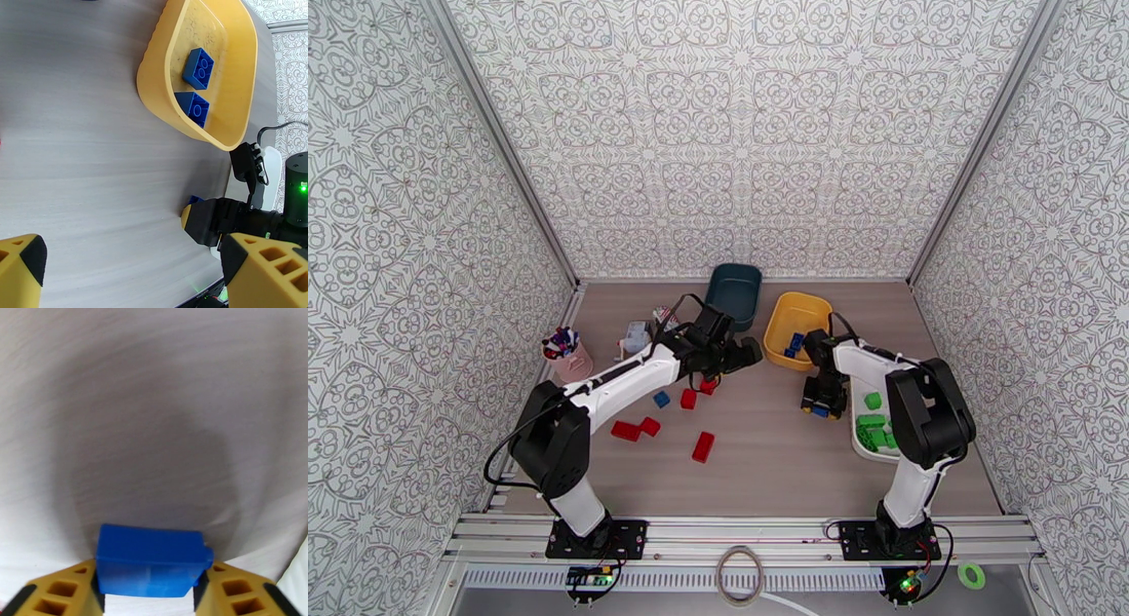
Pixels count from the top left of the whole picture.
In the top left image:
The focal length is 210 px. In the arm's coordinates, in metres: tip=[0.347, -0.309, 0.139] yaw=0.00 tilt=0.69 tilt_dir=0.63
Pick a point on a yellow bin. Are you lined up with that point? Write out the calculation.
Yellow bin: pixel (155, 86)
Where the gripper would land, going straight down: (53, 191)
Gap right in the image: about 0.082 m
Gap up in the image: about 0.099 m
Image right, in the arm's axes = (cos(yaw), sin(yaw)) = (cos(0.00), sin(0.00)) = (1.000, 0.000)
Image up, in the arm's axes = (-sin(yaw), cos(yaw)) = (0.000, 1.000)
Move = gap right * image right + gap up * image up = 0.082 * (1.000, 0.000) + 0.099 * (0.000, 1.000) = (0.082, 0.099) m
Target = tip + move = (0.347, -0.309) + (0.082, 0.099) = (0.429, -0.210) m
Distance to move = sqrt(0.082^2 + 0.099^2) = 0.129 m
Lined up (within 0.02 m)? 0.129 >= 0.02, so no
